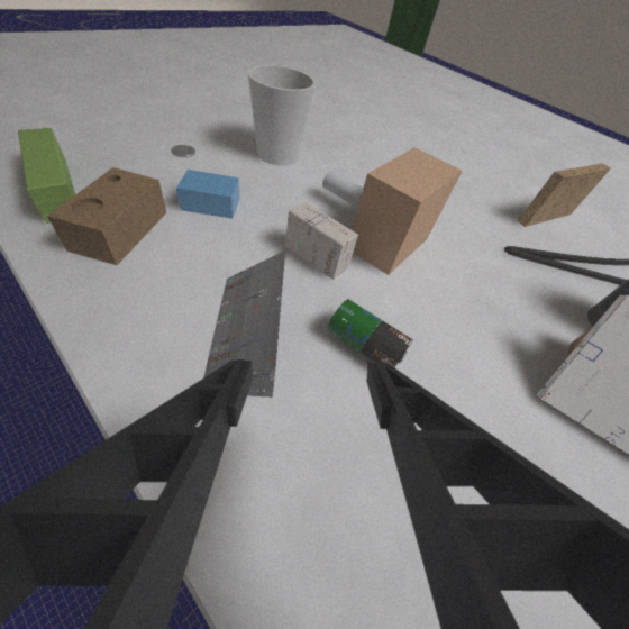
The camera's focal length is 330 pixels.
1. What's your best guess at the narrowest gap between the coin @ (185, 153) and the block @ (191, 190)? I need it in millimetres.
about 61 millimetres
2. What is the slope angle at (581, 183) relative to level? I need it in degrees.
about 90°
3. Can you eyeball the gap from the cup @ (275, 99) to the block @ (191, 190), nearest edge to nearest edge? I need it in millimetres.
about 74 millimetres
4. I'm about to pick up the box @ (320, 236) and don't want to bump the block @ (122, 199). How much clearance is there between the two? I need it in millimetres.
about 106 millimetres
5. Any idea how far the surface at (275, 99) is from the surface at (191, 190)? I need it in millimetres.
about 120 millimetres
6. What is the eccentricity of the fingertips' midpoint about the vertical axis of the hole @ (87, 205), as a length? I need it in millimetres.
about 208 millimetres
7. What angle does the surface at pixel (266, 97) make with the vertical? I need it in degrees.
about 8°
